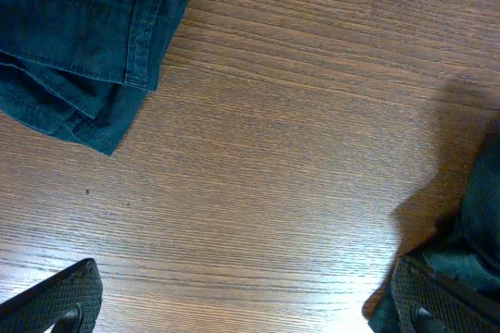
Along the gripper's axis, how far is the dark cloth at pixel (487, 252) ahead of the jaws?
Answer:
95 millimetres or so.
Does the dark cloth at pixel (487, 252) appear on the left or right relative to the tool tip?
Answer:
Should be right.
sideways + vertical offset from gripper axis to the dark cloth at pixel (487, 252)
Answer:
It's 172 millimetres right and 77 millimetres down.
